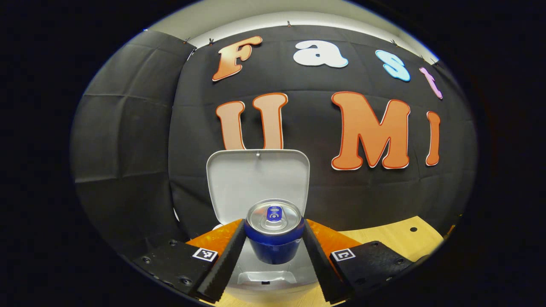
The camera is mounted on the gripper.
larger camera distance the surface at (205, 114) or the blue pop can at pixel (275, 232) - The surface at (205, 114)
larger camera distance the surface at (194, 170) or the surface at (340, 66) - The surface at (194, 170)
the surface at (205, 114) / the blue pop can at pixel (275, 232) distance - 68 cm
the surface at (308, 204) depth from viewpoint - 53 cm
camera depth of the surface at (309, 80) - 47 cm
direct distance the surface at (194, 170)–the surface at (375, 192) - 87 cm
